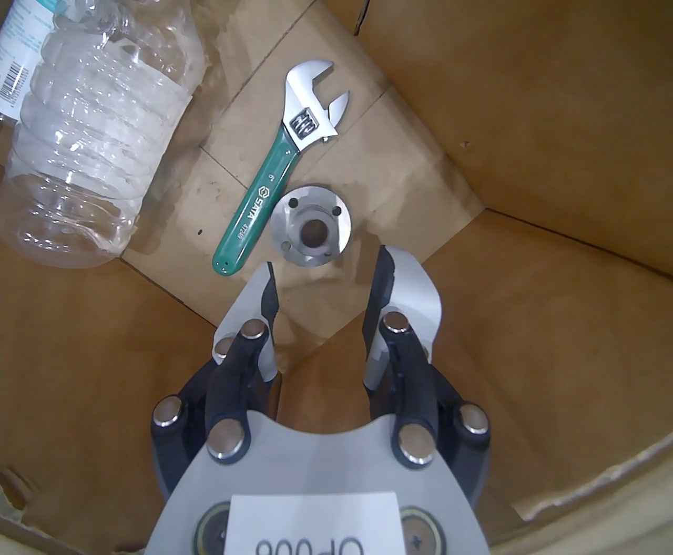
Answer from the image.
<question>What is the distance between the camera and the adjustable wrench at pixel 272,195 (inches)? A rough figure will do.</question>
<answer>approximately 6 in</answer>
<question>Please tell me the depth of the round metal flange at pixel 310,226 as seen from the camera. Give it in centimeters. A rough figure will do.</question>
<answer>approximately 17 cm</answer>
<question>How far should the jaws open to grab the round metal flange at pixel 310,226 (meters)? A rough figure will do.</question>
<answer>approximately 0.06 m</answer>
